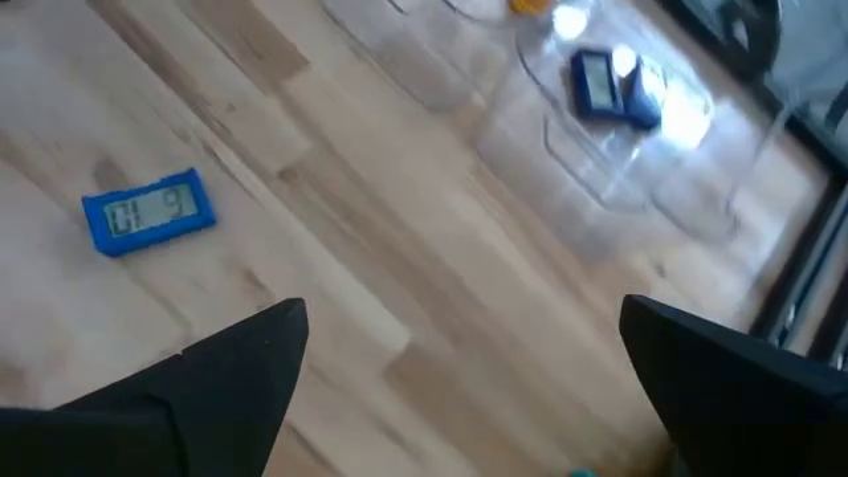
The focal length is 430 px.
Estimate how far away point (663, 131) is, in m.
0.396
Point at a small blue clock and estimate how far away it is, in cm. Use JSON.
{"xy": [142, 216], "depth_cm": 25.1}
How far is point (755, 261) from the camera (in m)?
0.388
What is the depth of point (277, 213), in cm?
28.4
